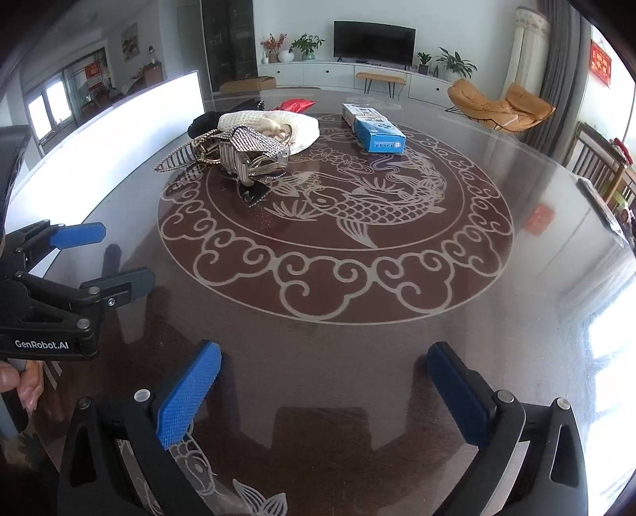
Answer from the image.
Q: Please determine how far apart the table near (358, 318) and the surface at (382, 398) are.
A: 4.4 cm
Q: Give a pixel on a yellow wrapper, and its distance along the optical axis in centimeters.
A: can't see any yellow wrapper
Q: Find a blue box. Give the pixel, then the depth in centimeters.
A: (376, 129), 21.9 cm
